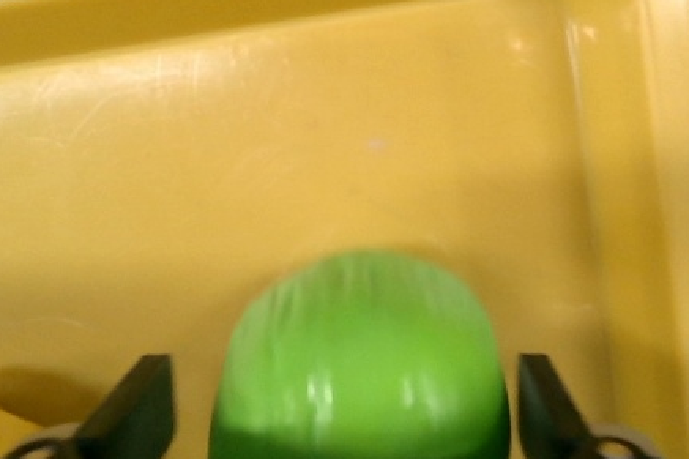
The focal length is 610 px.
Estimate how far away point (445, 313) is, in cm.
13.5
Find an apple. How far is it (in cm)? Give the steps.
Pixel: (361, 390)
Opposite edges: (218, 395), (506, 395)
Apparent span = 506 - 218 = 288 px
Actual span: about 6.3 cm
Depth = focal length * actual span / apparent span = 610 * 6.3 / 288 = 13.3 cm
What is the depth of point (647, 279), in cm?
16.4
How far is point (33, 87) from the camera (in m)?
0.178
